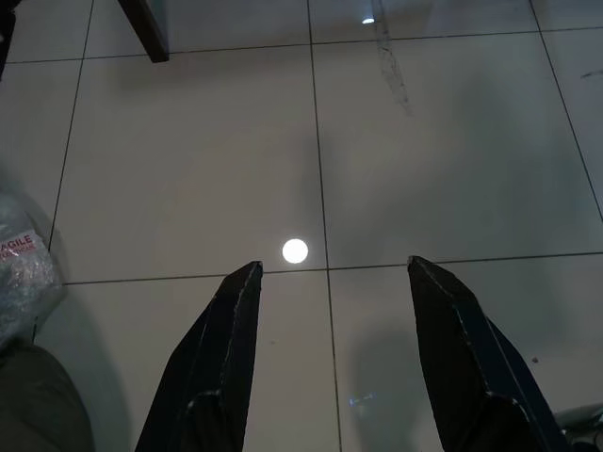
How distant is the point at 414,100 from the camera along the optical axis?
878mm

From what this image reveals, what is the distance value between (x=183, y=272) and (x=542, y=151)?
79.8 centimetres

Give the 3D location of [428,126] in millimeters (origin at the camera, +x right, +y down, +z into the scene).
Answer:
(271, -217, 858)

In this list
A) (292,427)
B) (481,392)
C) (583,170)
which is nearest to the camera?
(481,392)

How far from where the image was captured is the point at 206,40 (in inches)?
37.42

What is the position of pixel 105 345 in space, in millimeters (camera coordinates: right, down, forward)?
(-374, 224, 726)

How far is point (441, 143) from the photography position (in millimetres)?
848

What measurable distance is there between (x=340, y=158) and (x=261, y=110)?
21.5cm

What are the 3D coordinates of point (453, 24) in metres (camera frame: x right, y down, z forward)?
(0.360, -0.488, 0.943)

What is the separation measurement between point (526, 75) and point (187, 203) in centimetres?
81.2

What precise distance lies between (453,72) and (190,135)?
2.028 feet

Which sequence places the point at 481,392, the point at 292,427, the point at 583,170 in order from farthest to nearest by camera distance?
the point at 583,170 > the point at 292,427 > the point at 481,392

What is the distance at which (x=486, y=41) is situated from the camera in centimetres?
92.4

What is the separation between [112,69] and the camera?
3.054 feet

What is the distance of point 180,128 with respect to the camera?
2.868 ft

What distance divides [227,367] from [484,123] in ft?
3.04

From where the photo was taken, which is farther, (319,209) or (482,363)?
(319,209)

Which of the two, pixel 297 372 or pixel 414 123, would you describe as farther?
pixel 414 123

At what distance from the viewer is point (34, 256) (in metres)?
0.73

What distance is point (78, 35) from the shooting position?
0.96m

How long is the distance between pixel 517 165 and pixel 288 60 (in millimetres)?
567

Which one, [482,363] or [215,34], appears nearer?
[482,363]

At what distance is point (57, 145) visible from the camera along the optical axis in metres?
0.87
